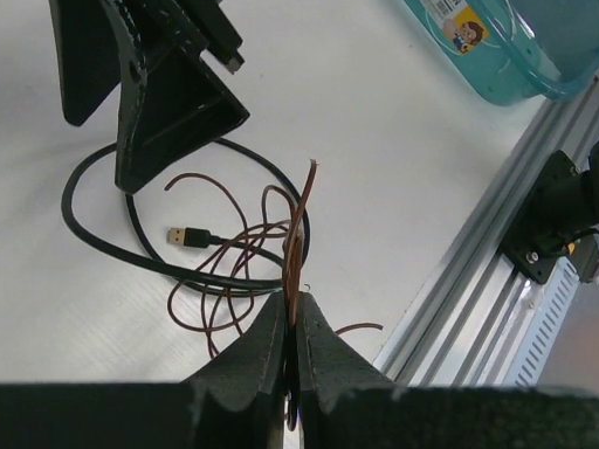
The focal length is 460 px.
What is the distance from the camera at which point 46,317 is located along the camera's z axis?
11.85 inches

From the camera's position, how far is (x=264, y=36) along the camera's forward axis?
0.459 metres

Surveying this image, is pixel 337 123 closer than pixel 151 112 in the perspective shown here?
No

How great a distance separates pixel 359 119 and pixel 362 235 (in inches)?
5.00

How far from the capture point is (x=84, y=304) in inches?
12.35

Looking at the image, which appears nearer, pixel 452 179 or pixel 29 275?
pixel 29 275

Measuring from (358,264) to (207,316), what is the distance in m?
0.150

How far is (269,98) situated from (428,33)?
259mm

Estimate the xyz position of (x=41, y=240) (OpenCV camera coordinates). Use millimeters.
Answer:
(-185, 11, 315)

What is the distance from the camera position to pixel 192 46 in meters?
0.187

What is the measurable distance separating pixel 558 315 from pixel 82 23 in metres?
0.546

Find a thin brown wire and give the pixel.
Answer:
(294,255)

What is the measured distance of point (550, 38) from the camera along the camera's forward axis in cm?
68.2

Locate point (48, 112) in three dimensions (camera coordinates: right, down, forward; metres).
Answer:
(-0.194, -0.086, 0.346)

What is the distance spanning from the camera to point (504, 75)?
53.6 centimetres

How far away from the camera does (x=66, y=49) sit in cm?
23.3

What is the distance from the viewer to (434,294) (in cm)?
45.1

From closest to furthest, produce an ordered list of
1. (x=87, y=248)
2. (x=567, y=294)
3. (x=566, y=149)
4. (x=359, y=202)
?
1. (x=87, y=248)
2. (x=359, y=202)
3. (x=567, y=294)
4. (x=566, y=149)
